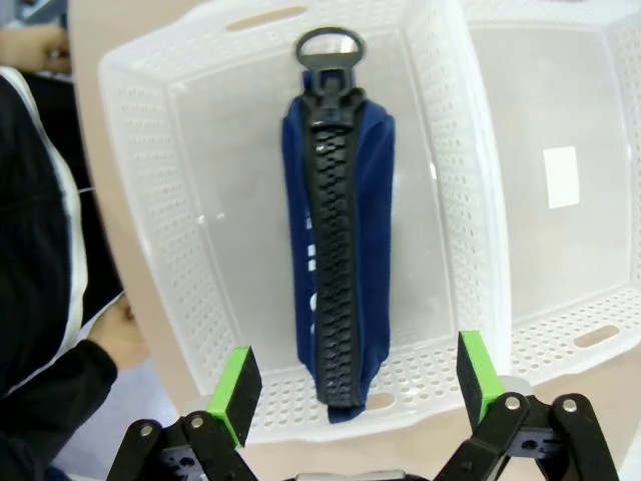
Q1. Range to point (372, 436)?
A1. ~0.332 m

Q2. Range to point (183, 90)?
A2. ~0.248 m

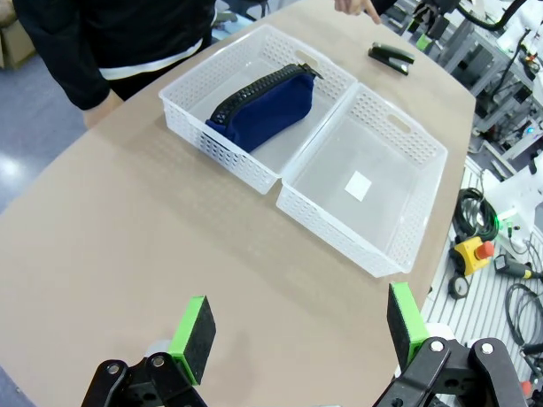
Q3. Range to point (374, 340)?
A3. ~0.422 m

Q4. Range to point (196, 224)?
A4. ~0.431 m

